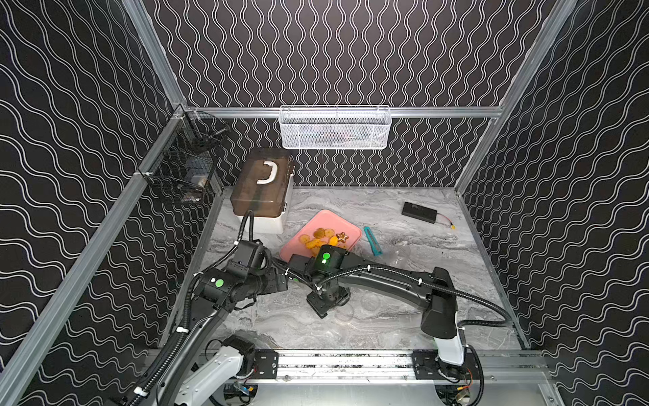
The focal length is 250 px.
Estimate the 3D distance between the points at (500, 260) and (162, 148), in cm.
126.5
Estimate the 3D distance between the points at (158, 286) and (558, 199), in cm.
123.9
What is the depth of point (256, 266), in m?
0.573
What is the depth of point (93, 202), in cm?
58.2
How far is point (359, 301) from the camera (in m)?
0.887
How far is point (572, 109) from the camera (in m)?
0.677
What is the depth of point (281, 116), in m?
0.932
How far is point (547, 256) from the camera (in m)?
0.749
